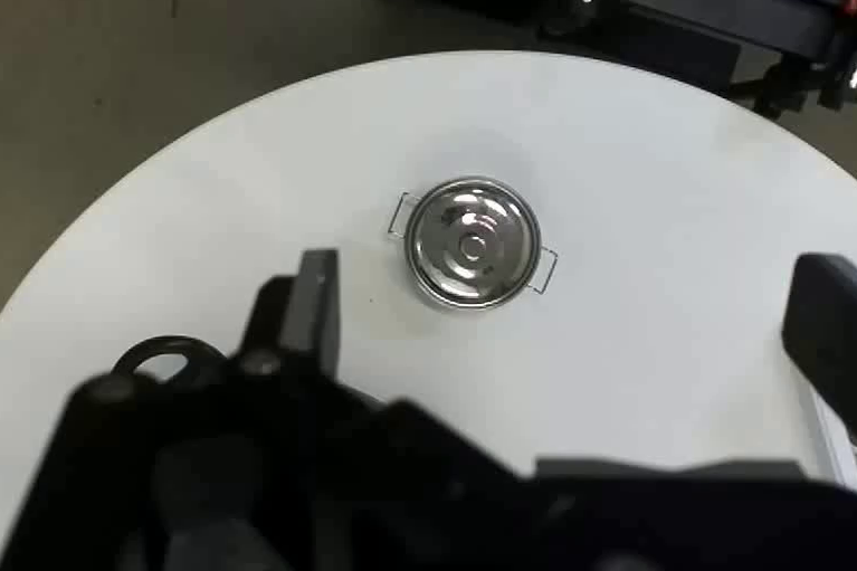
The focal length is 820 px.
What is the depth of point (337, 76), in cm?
63.0
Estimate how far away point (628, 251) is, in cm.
64.2
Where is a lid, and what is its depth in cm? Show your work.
Location: (473, 228)
Edge pixels: (406, 251), (539, 234)
Size in pixels = √((539 - 406)² + (251 - 234)²) = 134 px
Actual size ≈ 9.8 cm
Depth = focal length × actual size / size in pixels = 820 × 9.8 / 134 = 60.0 cm
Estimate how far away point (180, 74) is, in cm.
142.2
